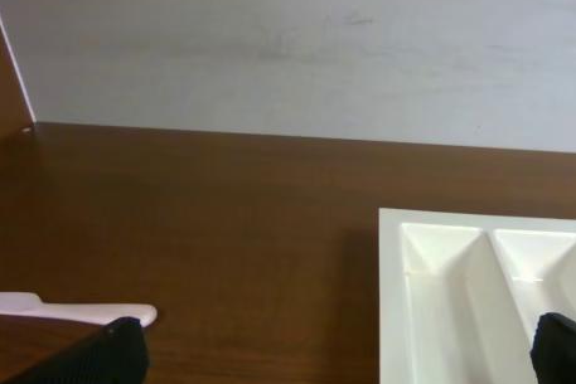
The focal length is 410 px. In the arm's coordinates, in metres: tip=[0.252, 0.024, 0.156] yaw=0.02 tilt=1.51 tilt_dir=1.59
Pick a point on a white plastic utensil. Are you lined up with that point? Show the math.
White plastic utensil: at (9, 304)
Where the gripper would land if lowered vertically: below the picture
Offset right in the picture ≈ -0.259 m
Offset up in the picture ≈ 0.166 m
Picture right, in the arm's axes = (cos(yaw), sin(yaw)) = (cos(0.02), sin(0.02)) = (1.000, 0.020)
Picture up, in the arm's axes = (-sin(yaw), cos(yaw)) = (-0.020, 1.000)
Move = offset right * picture right + offset up * picture up = -0.259 * (1.000, 0.020) + 0.166 * (-0.020, 1.000) = (-0.262, 0.161) m
Target = tip + move = (0.252, 0.024) + (-0.262, 0.161) = (-0.010, 0.185) m
Length of the move = sqrt((-0.262)^2 + 0.161^2) = 0.308 m
Lined up (within 0.02 m)? 0.308 >= 0.02, so no
